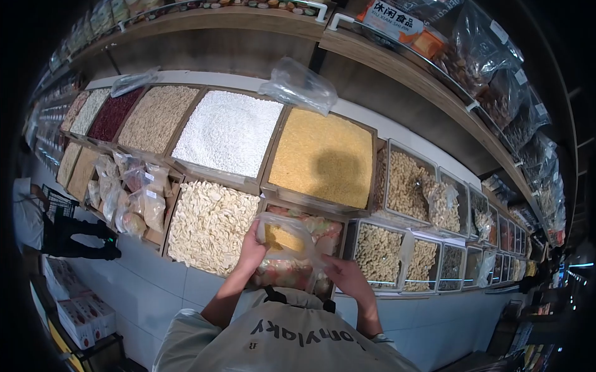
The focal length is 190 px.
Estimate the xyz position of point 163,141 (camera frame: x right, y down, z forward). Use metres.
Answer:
(-0.472, -0.161, 0.539)

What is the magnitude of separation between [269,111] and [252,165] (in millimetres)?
221

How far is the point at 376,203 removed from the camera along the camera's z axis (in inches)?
26.71

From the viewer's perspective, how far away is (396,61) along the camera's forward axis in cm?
29.2

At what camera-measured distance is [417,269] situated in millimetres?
796

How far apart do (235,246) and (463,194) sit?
3.820ft

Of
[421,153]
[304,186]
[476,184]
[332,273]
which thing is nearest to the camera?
[332,273]

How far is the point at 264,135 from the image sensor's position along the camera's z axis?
62.2 centimetres

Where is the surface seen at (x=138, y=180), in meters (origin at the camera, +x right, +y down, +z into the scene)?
(-0.675, -0.035, 0.603)

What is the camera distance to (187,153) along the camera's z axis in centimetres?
54.5

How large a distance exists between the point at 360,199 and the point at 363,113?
39.8 cm

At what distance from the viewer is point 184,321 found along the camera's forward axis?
29.0 cm

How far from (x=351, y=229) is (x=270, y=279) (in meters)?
0.40

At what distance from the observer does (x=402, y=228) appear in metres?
0.78

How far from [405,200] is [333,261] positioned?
1.428 ft

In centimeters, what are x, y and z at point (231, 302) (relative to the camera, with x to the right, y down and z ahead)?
(-17.2, 28.9, 39.6)

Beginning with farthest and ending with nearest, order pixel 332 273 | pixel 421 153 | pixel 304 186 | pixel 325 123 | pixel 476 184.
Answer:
pixel 476 184 > pixel 421 153 > pixel 325 123 > pixel 304 186 > pixel 332 273

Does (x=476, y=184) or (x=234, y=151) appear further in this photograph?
(x=476, y=184)

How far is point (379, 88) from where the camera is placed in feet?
2.04

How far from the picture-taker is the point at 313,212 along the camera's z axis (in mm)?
720

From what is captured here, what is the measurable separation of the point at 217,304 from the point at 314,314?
24.1cm
